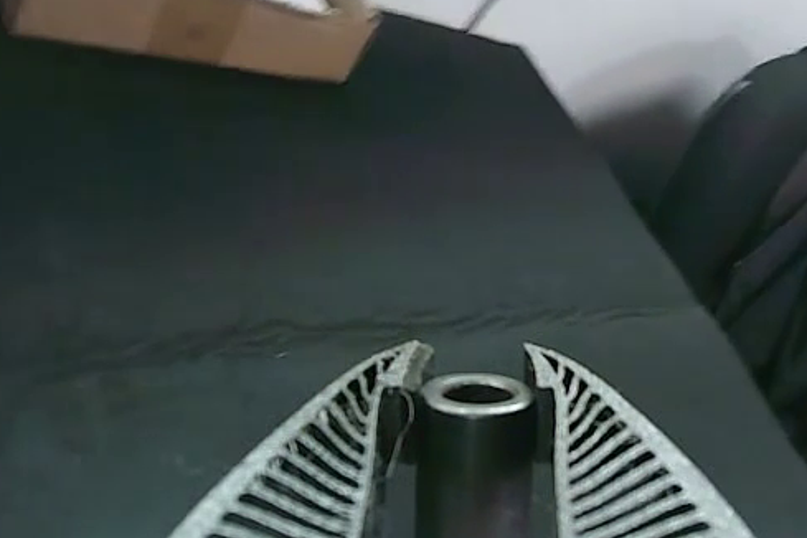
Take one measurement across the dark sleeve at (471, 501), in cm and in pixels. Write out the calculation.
Real size ≈ 1.8 cm
Edges: (416, 498), (529, 505)
Apparent size = √((529 - 416)² + (505 - 498)²) = 113 px
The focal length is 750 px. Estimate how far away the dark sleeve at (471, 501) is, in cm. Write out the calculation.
Distance = focal length × real size / apparent size = 750 × 1.8 / 113 = 11.9 cm
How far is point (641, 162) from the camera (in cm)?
98.4
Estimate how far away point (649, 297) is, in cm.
54.4
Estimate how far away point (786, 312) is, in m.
0.946
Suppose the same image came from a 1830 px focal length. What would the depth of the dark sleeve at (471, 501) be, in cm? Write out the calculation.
Distance = focal length × real size / apparent size = 1830 × 1.8 / 113 = 29.2 cm
